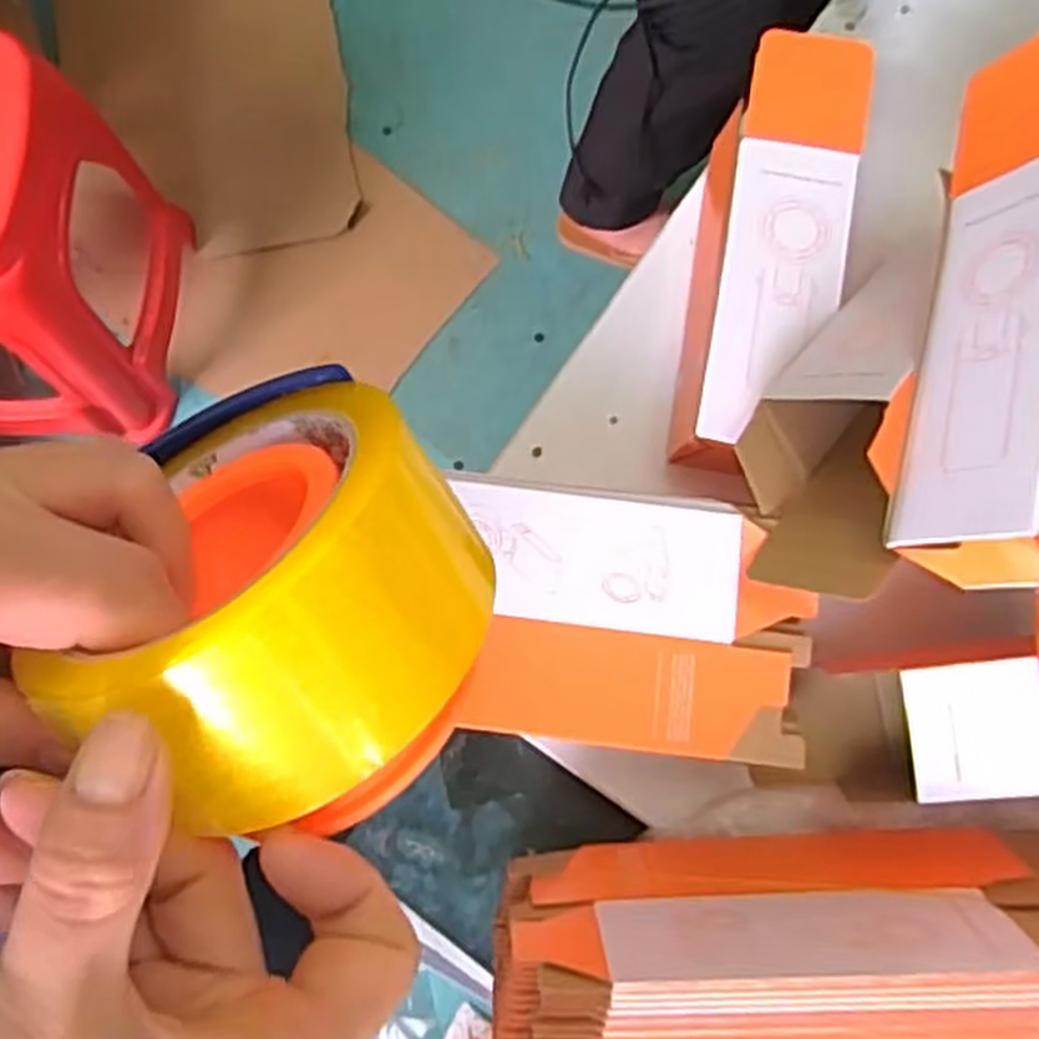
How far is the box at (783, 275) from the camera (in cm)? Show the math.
Edge pixels: (797, 32), (733, 466)
True size ~ 23.8 cm
Size in pixels = sqrt((797 - 733)**2 + (466 - 32)**2) = 439 px
Focal length ~ 990 px
Distance from the camera = focal length * true size / size in pixels = 990 * 23.8 / 439 = 53.7 cm
